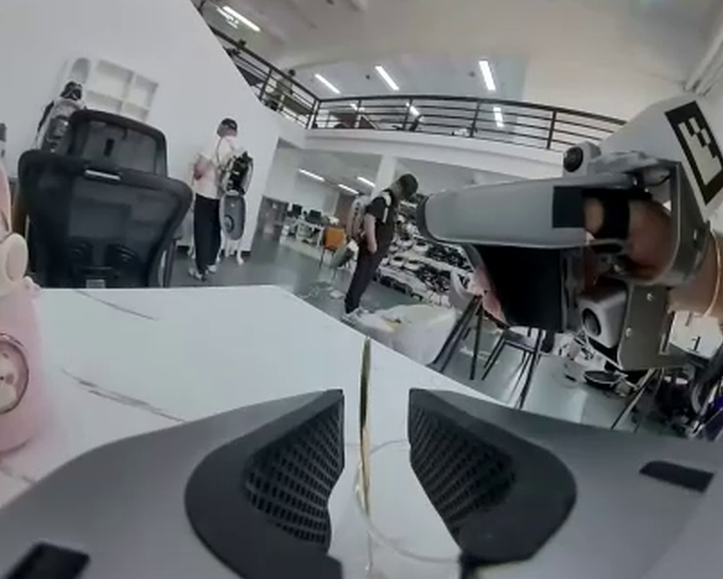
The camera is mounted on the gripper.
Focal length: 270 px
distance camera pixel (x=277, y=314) 55.2 cm
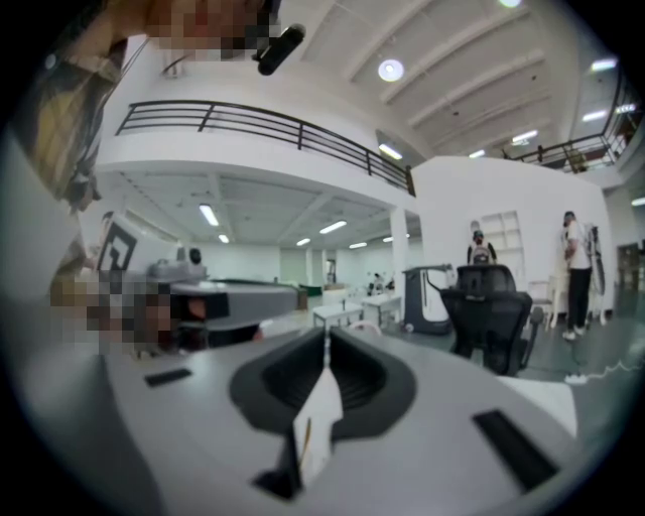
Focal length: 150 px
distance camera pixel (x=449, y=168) 244.8 cm
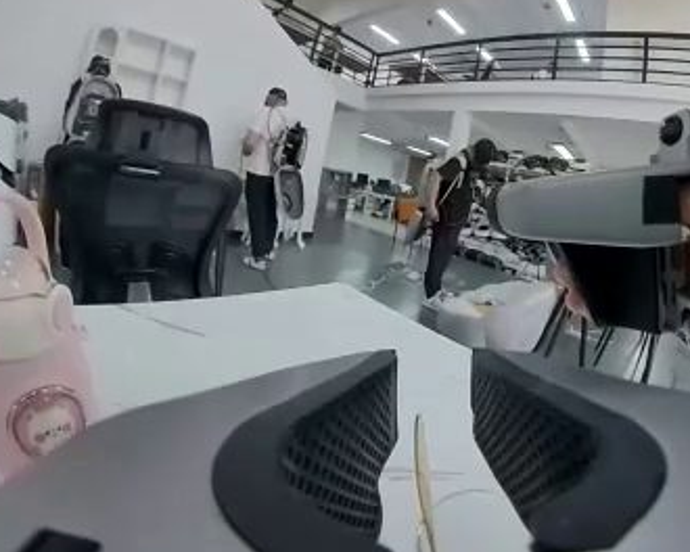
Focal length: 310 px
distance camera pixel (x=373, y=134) 595.6 cm
